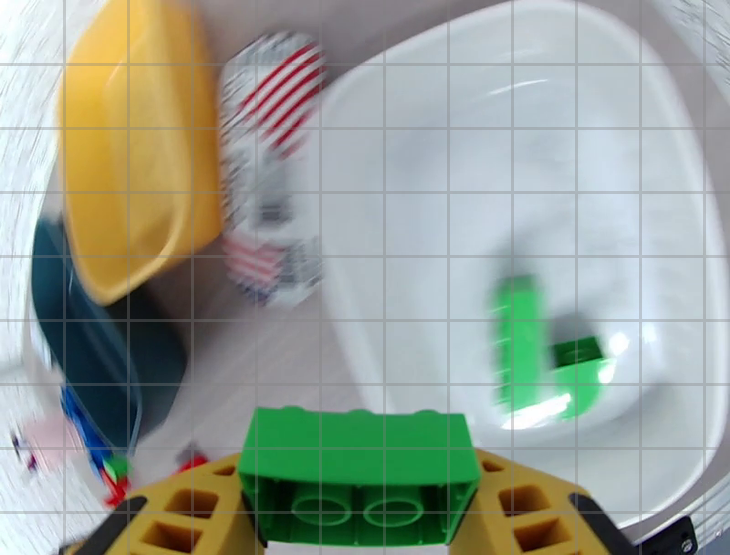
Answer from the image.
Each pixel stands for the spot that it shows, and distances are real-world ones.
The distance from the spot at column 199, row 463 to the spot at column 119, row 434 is 9.1 centimetres.
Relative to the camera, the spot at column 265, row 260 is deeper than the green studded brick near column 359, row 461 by 14.7 centimetres.
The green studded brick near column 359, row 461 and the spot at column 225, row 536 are 3.0 centimetres apart.
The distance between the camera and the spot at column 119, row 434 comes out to 30.8 centimetres.
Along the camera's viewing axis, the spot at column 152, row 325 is 27.9 centimetres out.
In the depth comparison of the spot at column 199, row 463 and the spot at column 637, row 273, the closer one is the spot at column 637, row 273.
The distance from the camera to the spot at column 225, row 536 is 5.4 centimetres.
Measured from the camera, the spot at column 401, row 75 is 14.6 centimetres away.
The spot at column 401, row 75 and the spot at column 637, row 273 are 15.4 centimetres apart.
